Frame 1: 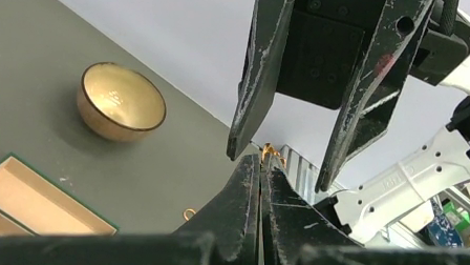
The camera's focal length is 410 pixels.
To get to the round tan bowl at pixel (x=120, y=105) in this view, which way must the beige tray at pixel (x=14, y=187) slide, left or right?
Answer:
right
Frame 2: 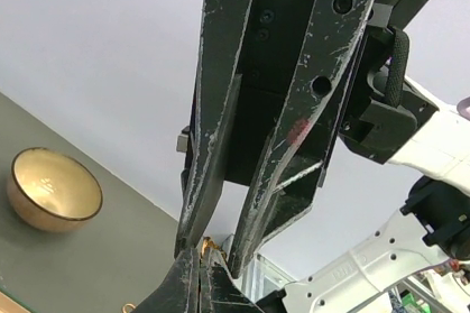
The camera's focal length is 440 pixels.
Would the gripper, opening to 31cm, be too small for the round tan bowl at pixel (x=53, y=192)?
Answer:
Nope
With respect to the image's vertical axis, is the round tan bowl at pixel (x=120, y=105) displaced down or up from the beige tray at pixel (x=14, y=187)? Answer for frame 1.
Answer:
up
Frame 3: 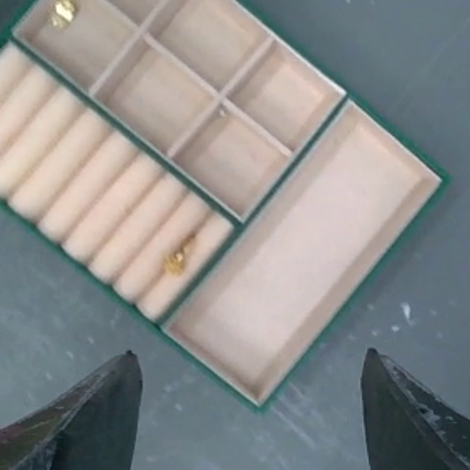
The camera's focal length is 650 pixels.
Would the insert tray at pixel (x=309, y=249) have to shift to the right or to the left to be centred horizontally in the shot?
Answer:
left
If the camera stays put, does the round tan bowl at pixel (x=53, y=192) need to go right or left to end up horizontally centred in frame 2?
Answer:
right
